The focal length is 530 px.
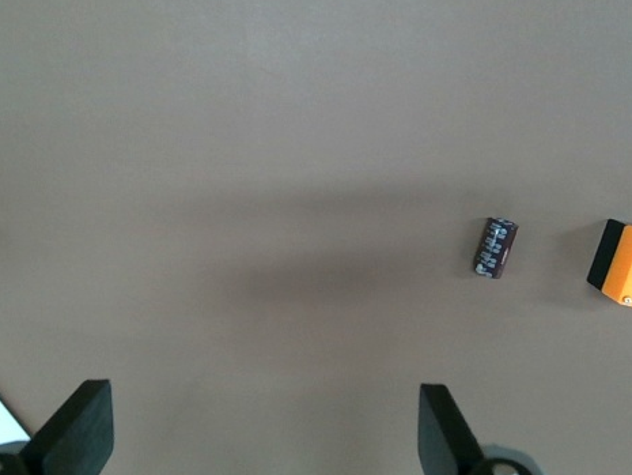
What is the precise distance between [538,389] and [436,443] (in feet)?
1.84

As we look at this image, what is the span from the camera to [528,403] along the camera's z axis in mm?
633

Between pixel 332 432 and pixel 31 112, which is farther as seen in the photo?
pixel 332 432

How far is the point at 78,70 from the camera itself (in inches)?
20.78

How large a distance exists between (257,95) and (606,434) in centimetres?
56.8

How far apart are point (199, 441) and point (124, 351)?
14.2 centimetres

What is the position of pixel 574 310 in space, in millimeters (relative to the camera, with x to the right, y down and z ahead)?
(292, 82, 603)

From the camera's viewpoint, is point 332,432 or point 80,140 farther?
point 332,432

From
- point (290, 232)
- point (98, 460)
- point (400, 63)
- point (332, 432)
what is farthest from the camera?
point (332, 432)

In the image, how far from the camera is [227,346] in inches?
23.96

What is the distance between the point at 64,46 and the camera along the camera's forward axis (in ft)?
1.71

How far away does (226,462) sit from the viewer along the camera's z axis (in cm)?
64.8

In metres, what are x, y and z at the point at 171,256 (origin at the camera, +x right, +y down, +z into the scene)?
(-0.159, 0.021, 0.580)

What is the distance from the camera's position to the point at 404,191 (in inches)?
22.25

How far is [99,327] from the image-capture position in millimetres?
601

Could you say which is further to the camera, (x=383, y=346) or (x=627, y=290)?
(x=383, y=346)

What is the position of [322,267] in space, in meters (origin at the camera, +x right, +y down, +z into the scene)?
(0.007, 0.032, 0.586)

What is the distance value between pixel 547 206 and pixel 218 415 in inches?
17.47

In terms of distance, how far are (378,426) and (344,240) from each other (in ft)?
0.76

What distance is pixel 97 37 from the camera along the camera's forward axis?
20.46 inches

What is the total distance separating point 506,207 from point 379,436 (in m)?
0.31

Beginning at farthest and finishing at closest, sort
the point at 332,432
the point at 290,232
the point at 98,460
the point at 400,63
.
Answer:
the point at 332,432
the point at 290,232
the point at 400,63
the point at 98,460

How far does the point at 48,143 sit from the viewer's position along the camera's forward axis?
54.7 cm
